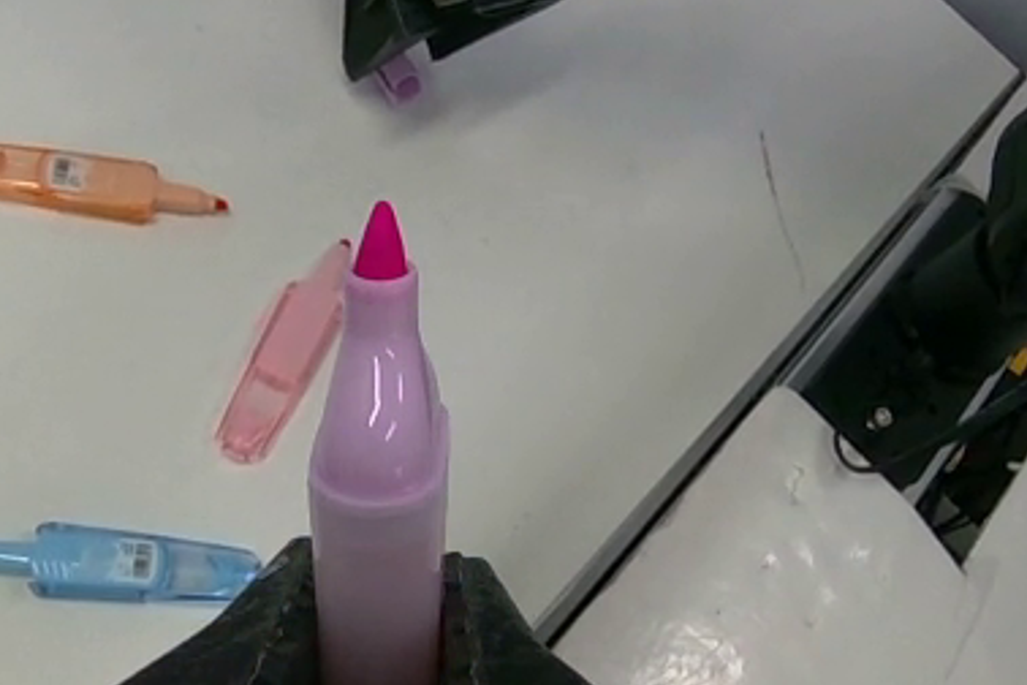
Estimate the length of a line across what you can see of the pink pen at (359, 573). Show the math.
True span ~ 1.3 cm
Opposite edges: (316, 573), (438, 573)
Span in pixels = 438 - 316 = 122 px
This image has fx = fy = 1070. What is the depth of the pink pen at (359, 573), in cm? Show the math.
Distance = focal length * true span / span in pixels = 1070 * 1.3 / 122 = 11.4 cm
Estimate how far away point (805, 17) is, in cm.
64.0
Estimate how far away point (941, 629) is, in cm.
50.2
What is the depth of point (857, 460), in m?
0.51
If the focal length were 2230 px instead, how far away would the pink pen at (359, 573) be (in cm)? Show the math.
Distance = focal length * true span / span in pixels = 2230 * 1.3 / 122 = 23.8 cm
